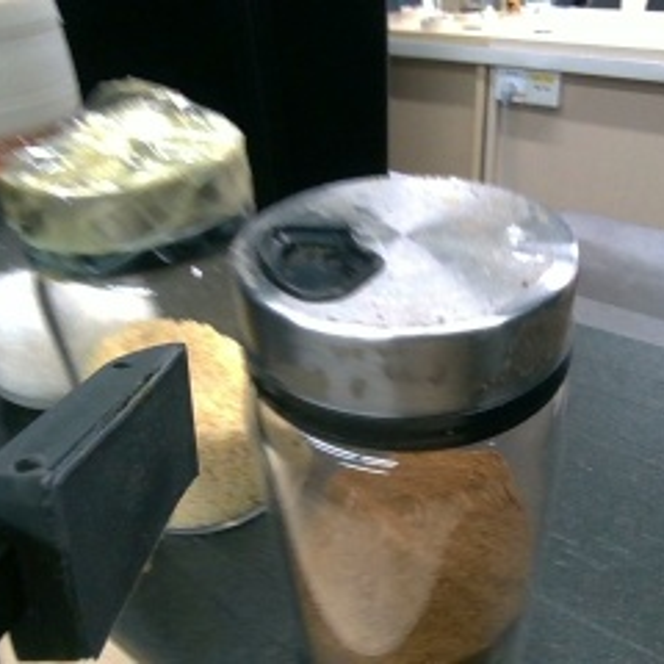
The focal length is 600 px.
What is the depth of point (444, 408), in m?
0.081
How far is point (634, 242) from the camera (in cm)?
216.1
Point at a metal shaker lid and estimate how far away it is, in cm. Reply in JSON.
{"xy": [408, 272], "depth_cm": 8.7}
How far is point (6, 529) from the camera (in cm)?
6.3
